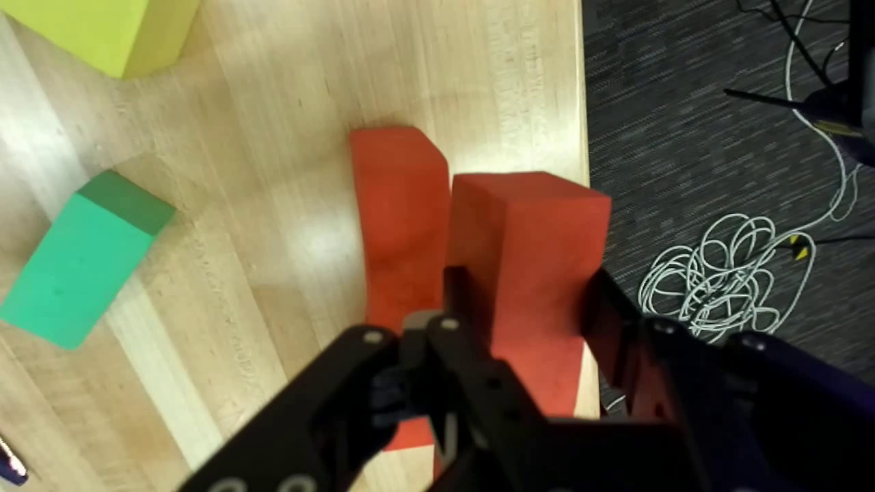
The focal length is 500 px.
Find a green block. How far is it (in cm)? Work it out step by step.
Location: (107, 226)
Opposite edges: (32, 333), (136, 186)
Span in pixels = √((136 − 32)² + (333 − 186)²) = 180 px
True span ≈ 8.1 cm
Depth = focal length × true span ÷ span in pixels = 500 × 8.1 ÷ 180 = 22.5 cm
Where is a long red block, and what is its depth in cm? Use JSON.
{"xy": [399, 162], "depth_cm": 19.9}
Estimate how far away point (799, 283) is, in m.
1.740
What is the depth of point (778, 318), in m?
1.787
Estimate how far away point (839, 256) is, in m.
1.727
